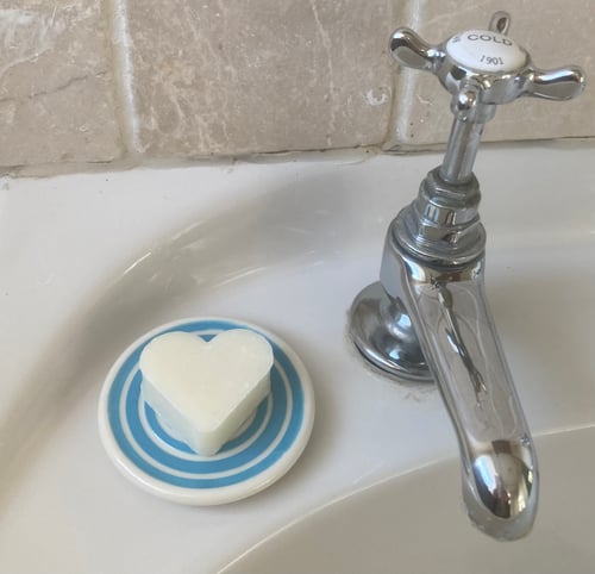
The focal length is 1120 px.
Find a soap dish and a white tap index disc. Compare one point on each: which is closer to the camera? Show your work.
Soap dish: pixel (235, 459), depth ≈ 48.4 cm
White tap index disc: pixel (486, 51), depth ≈ 43.7 cm
Comparison: 43.7 < 48.4
Closer to the camera: white tap index disc
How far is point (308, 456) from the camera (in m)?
0.499
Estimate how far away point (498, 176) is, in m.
0.584
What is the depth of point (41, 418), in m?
0.503
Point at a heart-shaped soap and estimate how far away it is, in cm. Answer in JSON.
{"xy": [206, 384], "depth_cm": 48.0}
